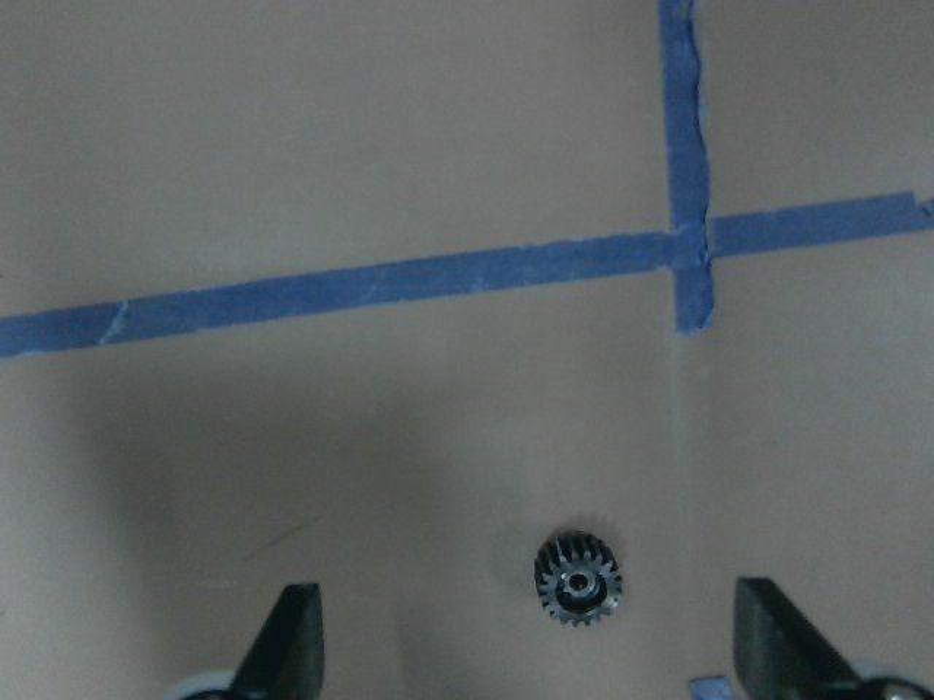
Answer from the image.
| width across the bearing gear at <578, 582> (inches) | 0.9 |
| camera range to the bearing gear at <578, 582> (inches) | 7.0 |
